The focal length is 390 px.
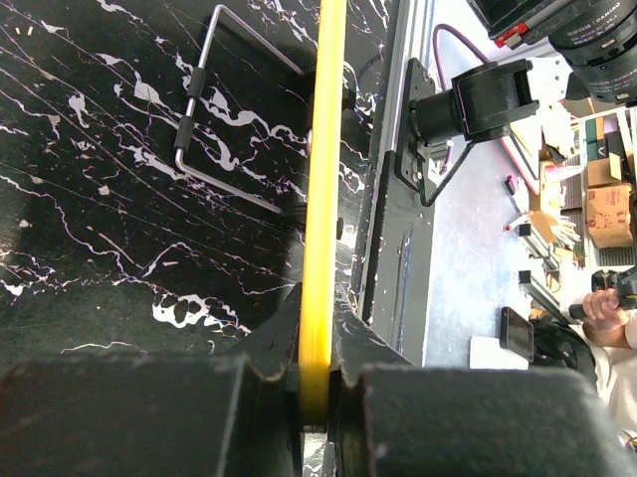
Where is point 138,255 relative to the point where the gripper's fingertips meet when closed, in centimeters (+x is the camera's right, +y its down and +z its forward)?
(-12.1, -1.0, 11.3)

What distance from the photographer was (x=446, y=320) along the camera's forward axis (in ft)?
1.87

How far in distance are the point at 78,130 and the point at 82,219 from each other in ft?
0.18

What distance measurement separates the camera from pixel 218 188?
31.3 cm

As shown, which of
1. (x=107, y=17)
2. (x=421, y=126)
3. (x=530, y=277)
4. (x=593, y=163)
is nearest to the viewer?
(x=107, y=17)

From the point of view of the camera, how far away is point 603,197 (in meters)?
3.31

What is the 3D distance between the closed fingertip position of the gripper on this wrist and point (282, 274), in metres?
0.21

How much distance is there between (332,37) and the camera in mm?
96

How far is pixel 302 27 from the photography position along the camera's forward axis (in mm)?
406

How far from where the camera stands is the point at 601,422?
1.24 inches

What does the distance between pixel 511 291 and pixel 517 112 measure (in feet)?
1.48

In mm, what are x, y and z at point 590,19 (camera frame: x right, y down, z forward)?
(174, -143, 247)

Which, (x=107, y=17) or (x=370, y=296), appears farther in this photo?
(x=370, y=296)

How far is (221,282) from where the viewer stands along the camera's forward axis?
1.006ft

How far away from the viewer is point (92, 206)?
0.24 m

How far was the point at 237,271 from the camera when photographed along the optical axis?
319 millimetres

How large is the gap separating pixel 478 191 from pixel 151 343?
62.7 cm

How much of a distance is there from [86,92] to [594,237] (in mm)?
4043

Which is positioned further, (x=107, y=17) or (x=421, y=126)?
(x=421, y=126)

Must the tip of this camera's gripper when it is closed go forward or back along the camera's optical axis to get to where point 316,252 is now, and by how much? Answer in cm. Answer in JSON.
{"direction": "back", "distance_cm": 6.5}

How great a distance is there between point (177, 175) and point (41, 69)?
10.0 cm

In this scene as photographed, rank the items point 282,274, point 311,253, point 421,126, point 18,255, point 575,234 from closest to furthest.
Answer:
point 311,253 → point 18,255 → point 282,274 → point 421,126 → point 575,234

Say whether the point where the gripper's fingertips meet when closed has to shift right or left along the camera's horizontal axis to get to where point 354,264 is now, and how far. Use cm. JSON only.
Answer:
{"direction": "right", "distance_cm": 4.1}

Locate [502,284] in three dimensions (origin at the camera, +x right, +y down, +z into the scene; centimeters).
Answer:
(35.5, 8.3, 75.3)

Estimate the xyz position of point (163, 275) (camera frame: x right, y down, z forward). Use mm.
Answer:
(-110, 24, 274)

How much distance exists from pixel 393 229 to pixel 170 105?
0.983 feet

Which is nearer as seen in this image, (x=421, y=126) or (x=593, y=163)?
(x=421, y=126)
